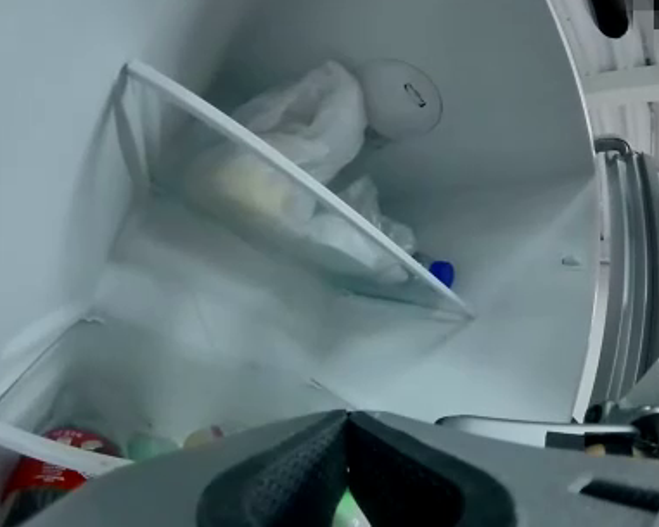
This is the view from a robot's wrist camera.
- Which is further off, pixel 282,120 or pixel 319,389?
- pixel 319,389
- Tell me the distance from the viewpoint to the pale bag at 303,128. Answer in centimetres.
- 29.0 centimeters
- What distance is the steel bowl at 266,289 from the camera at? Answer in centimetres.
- no steel bowl visible
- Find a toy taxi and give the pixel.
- no toy taxi in view
